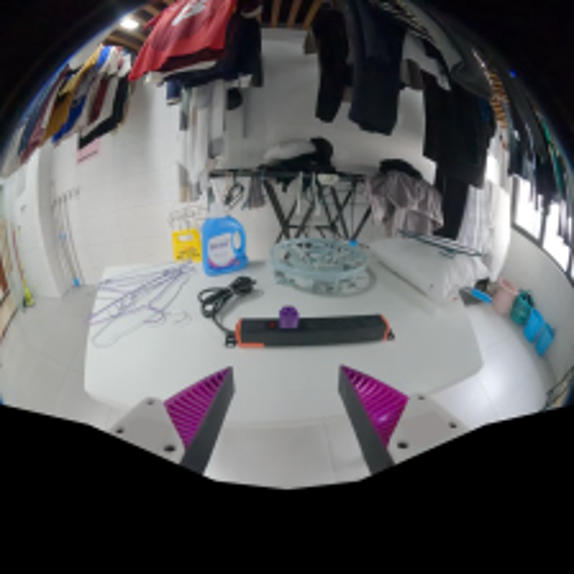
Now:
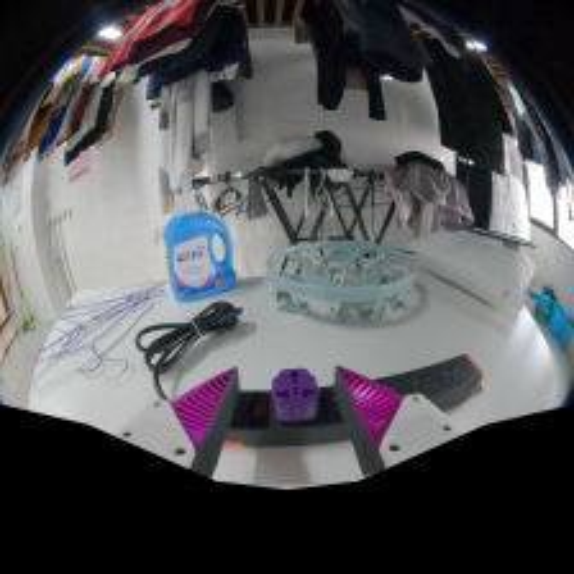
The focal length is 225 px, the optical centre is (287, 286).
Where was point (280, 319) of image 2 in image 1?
[277, 288]
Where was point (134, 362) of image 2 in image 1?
[189, 313]
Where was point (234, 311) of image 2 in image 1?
[251, 282]
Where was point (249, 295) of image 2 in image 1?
[257, 273]
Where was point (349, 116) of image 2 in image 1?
[344, 124]
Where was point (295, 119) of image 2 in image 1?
[295, 121]
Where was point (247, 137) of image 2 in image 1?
[251, 134]
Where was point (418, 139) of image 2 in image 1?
[406, 145]
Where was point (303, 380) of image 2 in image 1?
[292, 311]
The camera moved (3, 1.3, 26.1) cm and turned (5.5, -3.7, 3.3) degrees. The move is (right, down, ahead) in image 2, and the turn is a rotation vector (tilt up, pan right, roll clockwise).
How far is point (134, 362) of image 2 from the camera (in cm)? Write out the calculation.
In image 1: (189, 313)
Lens distortion: too large to triangulate
Depth ≈ 27.5 cm
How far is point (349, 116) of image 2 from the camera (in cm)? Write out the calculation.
In image 1: (344, 124)
Lens distortion: too large to triangulate
Depth ≈ 120.5 cm
